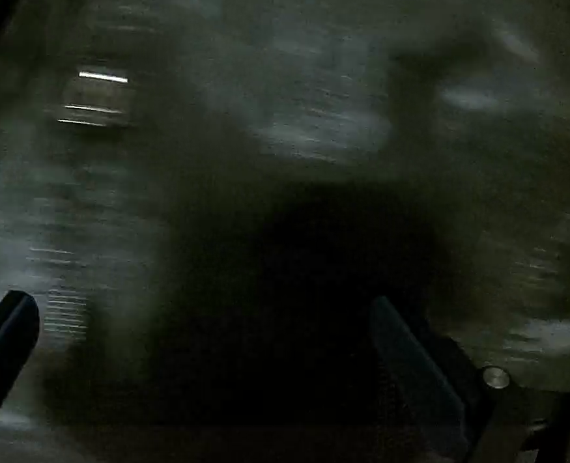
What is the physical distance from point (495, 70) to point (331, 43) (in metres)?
0.068

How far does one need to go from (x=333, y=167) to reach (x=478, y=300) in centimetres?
7.3

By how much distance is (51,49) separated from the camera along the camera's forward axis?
0.132 m

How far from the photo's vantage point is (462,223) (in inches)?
5.32

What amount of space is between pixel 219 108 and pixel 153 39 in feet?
0.128

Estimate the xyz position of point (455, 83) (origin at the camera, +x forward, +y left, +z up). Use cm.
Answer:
(13.5, -6.7, 5.2)

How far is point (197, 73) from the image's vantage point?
0.132 metres

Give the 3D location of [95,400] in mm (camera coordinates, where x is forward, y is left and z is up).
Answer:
(134, 69, -68)

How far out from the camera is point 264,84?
0.132 m

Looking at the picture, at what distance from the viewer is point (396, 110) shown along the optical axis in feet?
0.445

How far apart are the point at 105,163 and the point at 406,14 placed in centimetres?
12.7

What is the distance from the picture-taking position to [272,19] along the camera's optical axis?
0.128 m

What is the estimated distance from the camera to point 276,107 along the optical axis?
13.4 cm

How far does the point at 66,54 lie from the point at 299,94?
9.6 centimetres

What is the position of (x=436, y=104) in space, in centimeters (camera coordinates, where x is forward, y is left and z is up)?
(13.5, -5.7, 4.4)

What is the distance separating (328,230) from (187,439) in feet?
0.307

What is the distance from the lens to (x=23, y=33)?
5.14 inches

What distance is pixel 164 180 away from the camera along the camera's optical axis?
0.444ft
